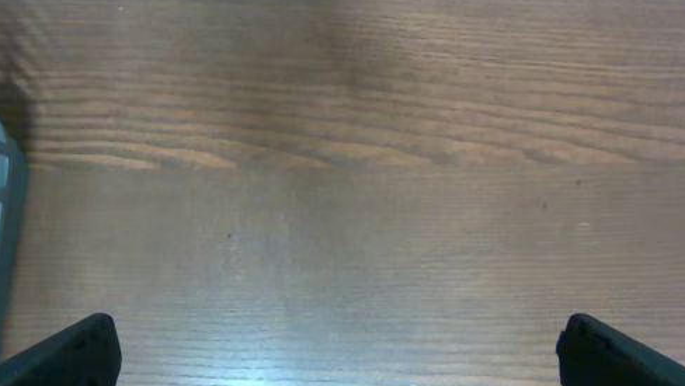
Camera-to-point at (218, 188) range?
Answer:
364 mm
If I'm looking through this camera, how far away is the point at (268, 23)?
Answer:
388 mm
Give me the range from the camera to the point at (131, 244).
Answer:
352 mm
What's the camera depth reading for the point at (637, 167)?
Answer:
403 mm
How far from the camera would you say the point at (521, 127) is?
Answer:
397 mm
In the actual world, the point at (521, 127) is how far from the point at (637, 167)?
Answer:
111 mm
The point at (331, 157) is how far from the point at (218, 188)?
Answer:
95 mm
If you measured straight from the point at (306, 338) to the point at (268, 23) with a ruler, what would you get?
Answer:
264 mm
